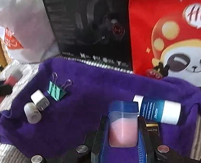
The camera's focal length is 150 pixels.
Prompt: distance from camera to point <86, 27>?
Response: The distance from the camera to point <86, 27> is 0.29 metres.

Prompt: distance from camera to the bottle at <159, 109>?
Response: The distance from the camera to the bottle at <159, 109> is 0.20 metres.

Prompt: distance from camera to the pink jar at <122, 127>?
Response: The distance from the camera to the pink jar at <122, 127> is 0.10 metres.

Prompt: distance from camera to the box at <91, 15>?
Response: The distance from the camera to the box at <91, 15> is 0.26 metres.

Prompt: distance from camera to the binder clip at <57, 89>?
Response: The distance from the camera to the binder clip at <57, 89> is 0.29 metres.

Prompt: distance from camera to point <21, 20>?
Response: The distance from the camera to point <21, 20> is 0.29 metres.

